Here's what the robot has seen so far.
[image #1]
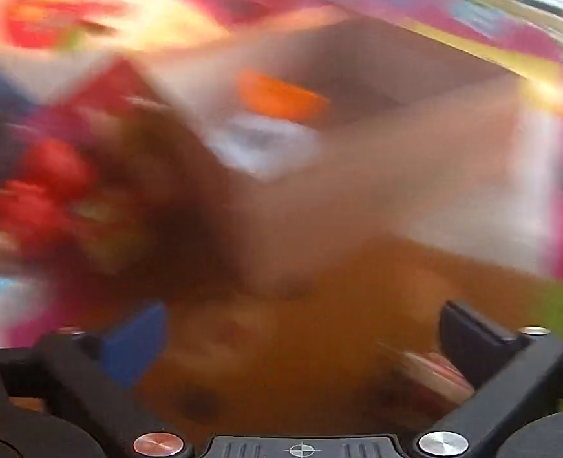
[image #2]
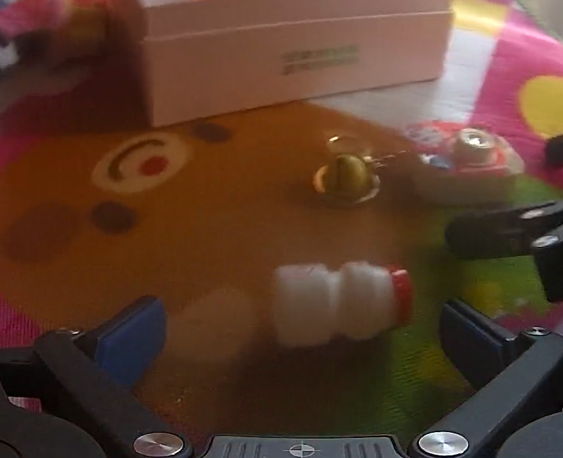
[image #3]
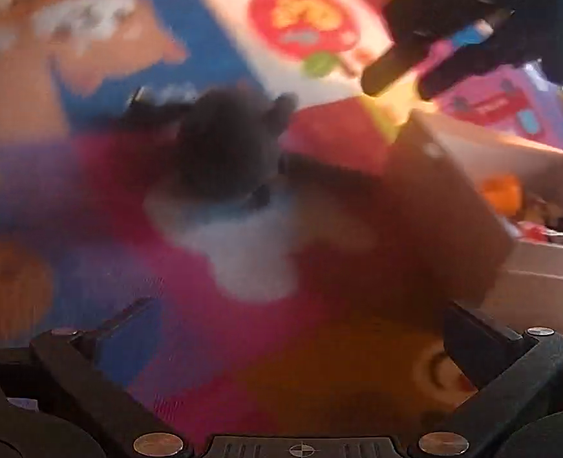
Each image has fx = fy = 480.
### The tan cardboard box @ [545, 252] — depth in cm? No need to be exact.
~23 centimetres

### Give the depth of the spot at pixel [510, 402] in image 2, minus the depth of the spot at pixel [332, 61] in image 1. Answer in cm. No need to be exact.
-33 centimetres

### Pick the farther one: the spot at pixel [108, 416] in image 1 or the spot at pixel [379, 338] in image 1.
the spot at pixel [379, 338] in image 1

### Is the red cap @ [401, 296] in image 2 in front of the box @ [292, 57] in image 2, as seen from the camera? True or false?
true

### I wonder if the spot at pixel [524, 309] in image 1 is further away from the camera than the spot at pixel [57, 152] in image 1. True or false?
false

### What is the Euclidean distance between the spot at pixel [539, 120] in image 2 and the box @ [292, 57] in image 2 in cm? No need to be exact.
~17 centimetres

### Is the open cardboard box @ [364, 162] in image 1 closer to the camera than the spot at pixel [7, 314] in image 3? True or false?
false

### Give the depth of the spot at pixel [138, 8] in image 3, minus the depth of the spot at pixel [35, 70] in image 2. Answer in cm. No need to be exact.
10 centimetres

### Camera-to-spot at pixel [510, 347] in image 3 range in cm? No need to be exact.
~10 centimetres

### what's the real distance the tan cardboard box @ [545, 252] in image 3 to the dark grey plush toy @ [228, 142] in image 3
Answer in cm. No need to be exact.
~19 centimetres

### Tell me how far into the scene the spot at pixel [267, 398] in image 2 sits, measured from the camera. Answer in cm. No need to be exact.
~15 centimetres

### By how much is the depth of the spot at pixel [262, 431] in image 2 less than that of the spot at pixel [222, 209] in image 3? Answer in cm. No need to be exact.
18 centimetres

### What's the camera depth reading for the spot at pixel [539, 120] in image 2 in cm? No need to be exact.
~28 centimetres

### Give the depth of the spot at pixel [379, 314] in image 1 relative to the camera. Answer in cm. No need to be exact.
~22 centimetres

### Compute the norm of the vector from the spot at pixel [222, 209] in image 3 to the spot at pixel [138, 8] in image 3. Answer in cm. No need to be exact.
~23 centimetres

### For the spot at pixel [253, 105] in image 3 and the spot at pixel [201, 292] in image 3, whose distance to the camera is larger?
the spot at pixel [253, 105] in image 3

